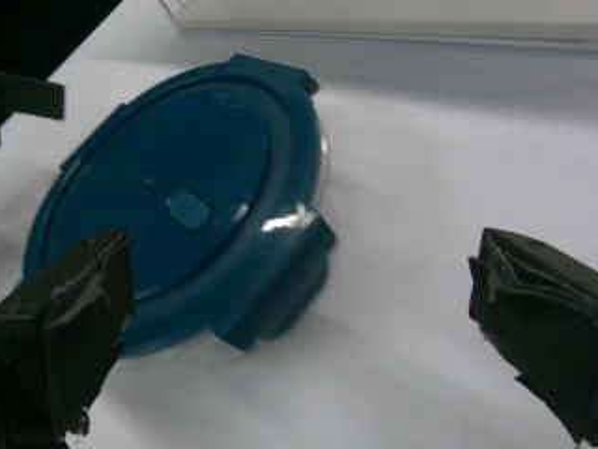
the container located at (180, 197) distance from viewpoint	0.158 meters.
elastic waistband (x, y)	No elastic waistband in view.
point (249, 246) distance from viewpoint	0.136 meters.
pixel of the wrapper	Wrapper not found.
camera depth of point (423, 159)	0.212 meters.
